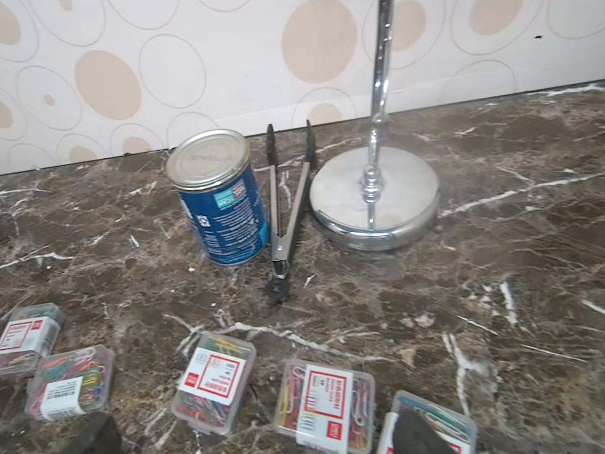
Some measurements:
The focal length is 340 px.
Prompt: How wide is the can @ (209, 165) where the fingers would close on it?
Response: 75 mm

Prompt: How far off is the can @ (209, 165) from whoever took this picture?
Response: 317 mm

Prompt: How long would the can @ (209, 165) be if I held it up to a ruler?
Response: 135 mm

